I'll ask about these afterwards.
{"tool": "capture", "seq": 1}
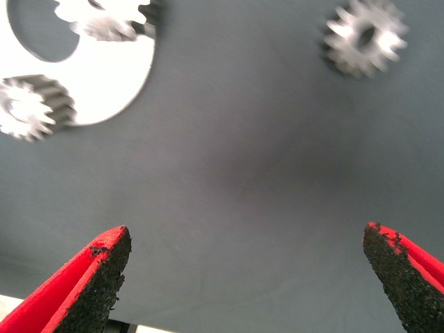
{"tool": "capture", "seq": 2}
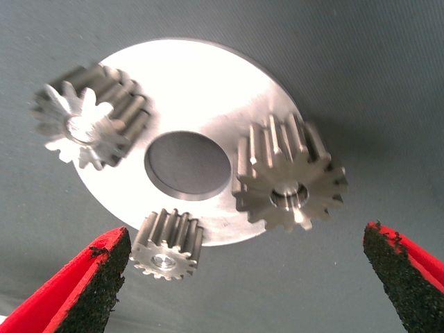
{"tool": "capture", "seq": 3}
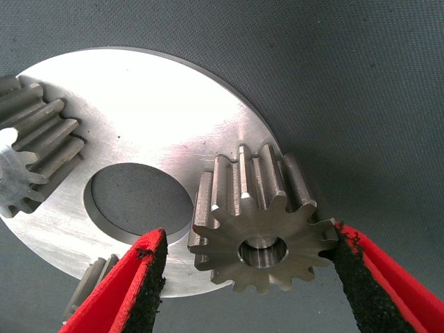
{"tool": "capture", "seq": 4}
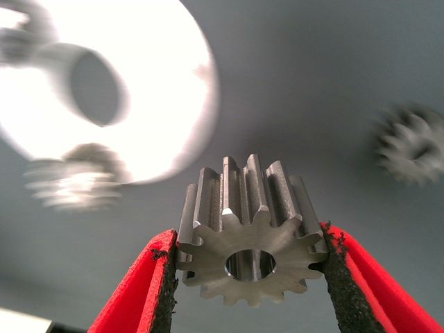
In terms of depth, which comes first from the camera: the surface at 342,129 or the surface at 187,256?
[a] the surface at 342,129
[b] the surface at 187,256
[b]
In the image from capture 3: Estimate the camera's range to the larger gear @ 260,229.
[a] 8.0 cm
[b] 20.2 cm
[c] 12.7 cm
[a]
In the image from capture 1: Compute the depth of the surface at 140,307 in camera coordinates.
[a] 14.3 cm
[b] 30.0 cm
[b]
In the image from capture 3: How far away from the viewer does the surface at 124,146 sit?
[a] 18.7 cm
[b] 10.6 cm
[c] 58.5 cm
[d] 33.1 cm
[b]
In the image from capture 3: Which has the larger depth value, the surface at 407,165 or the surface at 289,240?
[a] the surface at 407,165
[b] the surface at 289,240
[a]
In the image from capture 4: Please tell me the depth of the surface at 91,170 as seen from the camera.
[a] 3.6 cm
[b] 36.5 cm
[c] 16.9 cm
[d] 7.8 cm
[c]
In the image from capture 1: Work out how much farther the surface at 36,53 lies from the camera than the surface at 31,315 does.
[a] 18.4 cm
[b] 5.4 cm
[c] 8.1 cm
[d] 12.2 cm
[d]
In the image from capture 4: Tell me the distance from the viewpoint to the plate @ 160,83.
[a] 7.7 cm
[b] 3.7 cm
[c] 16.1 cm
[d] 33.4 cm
[c]
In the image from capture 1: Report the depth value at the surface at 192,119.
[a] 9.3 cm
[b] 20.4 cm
[b]
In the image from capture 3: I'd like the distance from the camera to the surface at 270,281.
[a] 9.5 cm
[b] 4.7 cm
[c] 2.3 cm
[a]
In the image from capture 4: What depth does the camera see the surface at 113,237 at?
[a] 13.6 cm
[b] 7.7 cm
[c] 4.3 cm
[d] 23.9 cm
[d]
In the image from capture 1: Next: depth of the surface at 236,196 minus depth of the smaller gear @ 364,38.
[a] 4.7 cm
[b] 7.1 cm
[b]
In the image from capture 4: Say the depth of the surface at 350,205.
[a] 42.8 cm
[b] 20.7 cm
[b]
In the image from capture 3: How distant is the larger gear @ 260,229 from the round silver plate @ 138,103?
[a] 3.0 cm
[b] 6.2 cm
[b]
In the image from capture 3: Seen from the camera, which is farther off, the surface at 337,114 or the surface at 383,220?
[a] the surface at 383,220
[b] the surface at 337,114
[a]
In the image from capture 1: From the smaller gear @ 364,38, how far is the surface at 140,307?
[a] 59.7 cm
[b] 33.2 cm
[b]
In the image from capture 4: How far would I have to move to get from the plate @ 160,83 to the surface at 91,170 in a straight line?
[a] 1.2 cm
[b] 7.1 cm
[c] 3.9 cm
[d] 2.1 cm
[b]
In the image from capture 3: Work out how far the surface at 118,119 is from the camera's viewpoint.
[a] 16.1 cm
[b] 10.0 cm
[b]
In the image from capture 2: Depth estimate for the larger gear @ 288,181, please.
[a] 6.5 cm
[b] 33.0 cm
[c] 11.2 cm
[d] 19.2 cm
[c]
